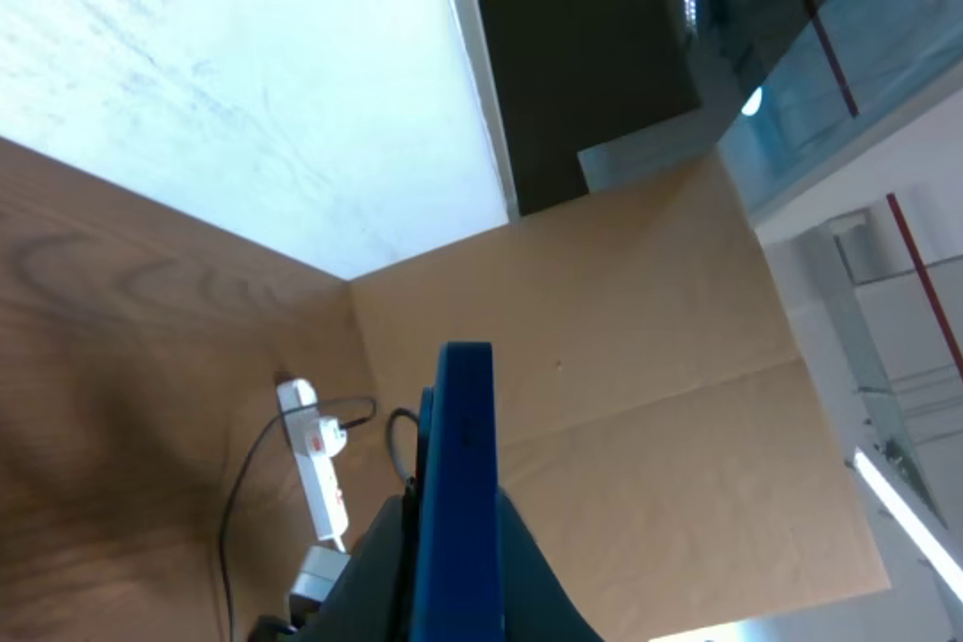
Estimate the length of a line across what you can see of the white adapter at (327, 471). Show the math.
Real span ≈ 20.4 cm
Edges: (301, 380), (344, 530)
Span in the image = √((344 − 301)² + (530 − 380)²) = 156 px
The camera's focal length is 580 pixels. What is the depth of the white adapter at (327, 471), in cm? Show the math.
Distance from the camera = focal length × real span ÷ span in the image = 580 × 20.4 ÷ 156 = 75.8 cm
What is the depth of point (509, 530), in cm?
7.7
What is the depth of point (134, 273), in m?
0.543
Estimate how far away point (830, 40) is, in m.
2.754
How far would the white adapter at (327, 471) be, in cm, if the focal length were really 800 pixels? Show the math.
Distance from the camera = focal length × real span ÷ span in the image = 800 × 20.4 ÷ 156 = 104.6 cm
